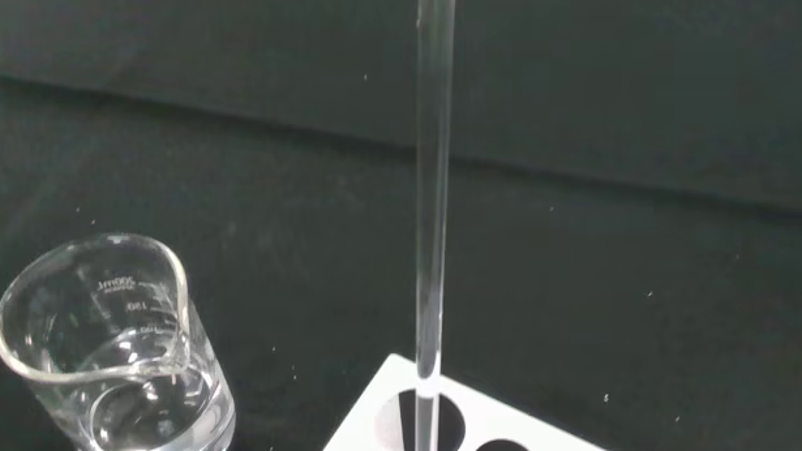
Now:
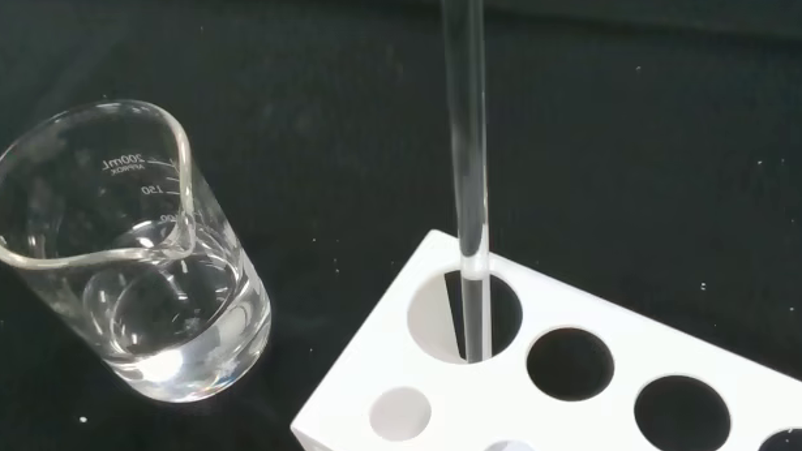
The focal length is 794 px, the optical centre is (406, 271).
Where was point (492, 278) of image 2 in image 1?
[441, 396]
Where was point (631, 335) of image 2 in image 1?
[553, 447]
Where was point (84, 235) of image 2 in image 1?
[74, 345]
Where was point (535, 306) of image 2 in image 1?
[476, 421]
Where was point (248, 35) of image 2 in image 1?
[213, 159]
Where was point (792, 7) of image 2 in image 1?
[677, 161]
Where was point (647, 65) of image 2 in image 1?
[560, 205]
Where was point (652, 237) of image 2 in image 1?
[565, 354]
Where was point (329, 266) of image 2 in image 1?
[287, 372]
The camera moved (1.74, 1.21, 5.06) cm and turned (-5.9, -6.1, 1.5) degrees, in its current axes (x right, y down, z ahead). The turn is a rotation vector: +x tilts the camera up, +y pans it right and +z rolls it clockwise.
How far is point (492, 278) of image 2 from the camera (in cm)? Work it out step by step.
Same point in image 1: (441, 396)
Lens distortion: small
Without the rotation = (441, 396) rotated by (5.9, 6.1, -1.5) degrees = (528, 312)
Parallax in x = 528 − 492 = 36 px
Pixels from centre = 528 − 406 = 122 px
Depth = (focal length × move right − pixels from centre × move ahead) ÷ parallax = (794 × 1.74 − 122 × 5.06) ÷ 36 = (1381.56 − 617.32) ÷ 36 = 764.24 ÷ 36 = 21.2 cm
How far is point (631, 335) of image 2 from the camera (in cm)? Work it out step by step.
Same point in image 1: (553, 447)
Lens distortion: small
Without the rotation = (553, 447) rotated by (5.9, 6.1, -1.5) degrees = (643, 361)
Parallax in y = 361 − 335 = 26 px
Pixels from centre = 361 − 271 = 90 px
Depth = (focal length × move down − pixels from centre × move ahead) ÷ parallax = (794 × 1.21 − 90 × 5.06) ÷ 26 = (960.74 − 455.4) ÷ 26 = 505.34 ÷ 26 = 19.4 cm
